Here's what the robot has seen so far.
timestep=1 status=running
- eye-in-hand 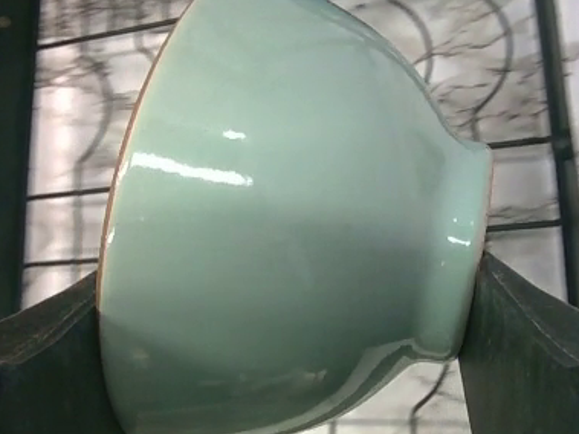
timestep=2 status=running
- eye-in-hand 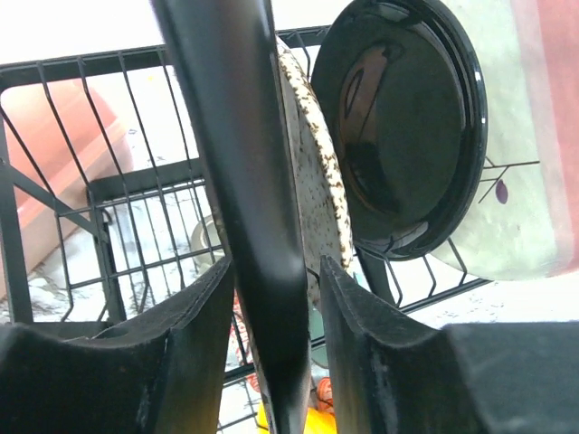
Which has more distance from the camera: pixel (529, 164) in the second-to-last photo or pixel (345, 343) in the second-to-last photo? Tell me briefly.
pixel (529, 164) in the second-to-last photo
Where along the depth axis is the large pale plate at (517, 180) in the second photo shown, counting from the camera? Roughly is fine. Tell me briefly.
Its depth is about 176 mm.
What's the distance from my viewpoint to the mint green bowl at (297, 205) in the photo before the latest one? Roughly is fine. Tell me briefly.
Depth: 103 mm.
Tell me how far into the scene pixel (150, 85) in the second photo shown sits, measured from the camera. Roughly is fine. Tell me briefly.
Close to 495 mm.
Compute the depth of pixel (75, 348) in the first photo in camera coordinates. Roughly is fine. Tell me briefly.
It's about 100 mm away.
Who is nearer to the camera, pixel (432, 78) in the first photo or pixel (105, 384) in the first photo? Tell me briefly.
pixel (105, 384) in the first photo
